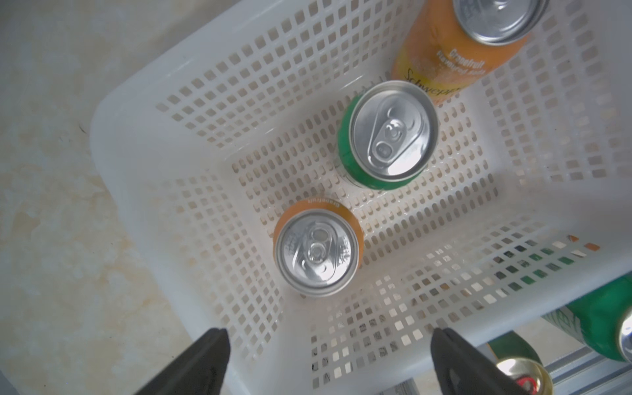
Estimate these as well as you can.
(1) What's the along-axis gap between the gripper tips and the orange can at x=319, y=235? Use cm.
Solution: 5.6 cm.
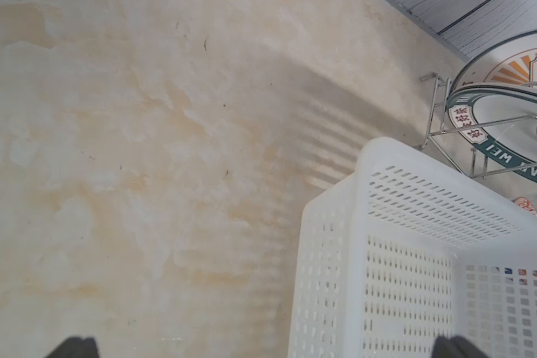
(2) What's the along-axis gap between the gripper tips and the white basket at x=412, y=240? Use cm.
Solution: 26.3 cm.
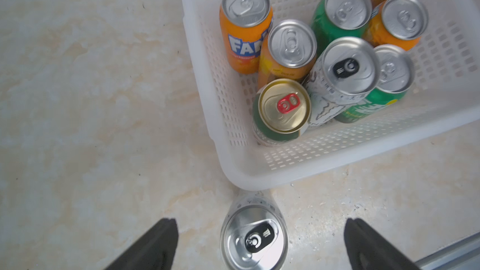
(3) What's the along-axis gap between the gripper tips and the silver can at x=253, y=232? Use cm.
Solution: 3.0 cm.
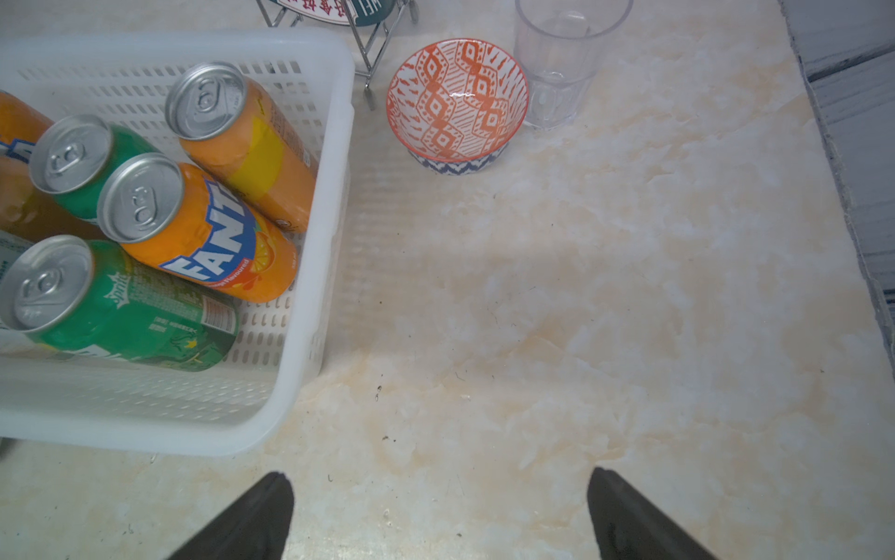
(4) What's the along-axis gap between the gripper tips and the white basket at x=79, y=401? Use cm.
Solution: 7.2 cm.
